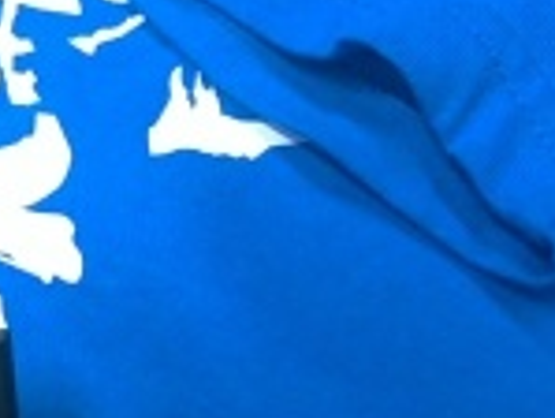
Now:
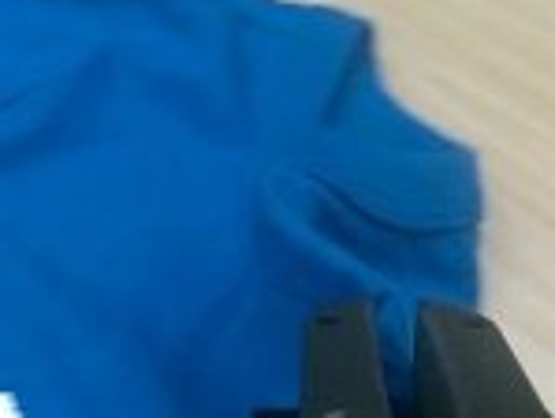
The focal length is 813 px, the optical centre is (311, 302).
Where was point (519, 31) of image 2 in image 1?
out of view
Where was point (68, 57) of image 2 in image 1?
out of view
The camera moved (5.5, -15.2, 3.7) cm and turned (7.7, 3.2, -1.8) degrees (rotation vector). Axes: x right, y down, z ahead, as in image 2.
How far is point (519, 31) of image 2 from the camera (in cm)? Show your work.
Same point in image 1: out of view, so can't triangulate
Depth by eye ≈ 25.2 cm
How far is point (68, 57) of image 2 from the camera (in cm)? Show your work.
Same point in image 1: out of view, so can't triangulate
Depth by eye ≈ 22.4 cm
